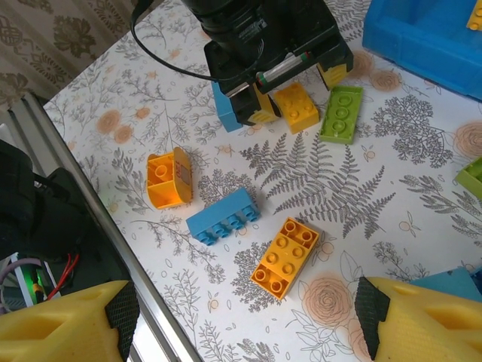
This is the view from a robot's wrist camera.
- If the next step is grabbing the green lego at (339,124), which way, left or right in the camera image, should the gripper head?
- Right.
- Which side of the green lego at (339,124), right or left, should a spoon go if it must sit between the green lego at (339,124) and the blue lego at (213,222) in the picture?
- Left.
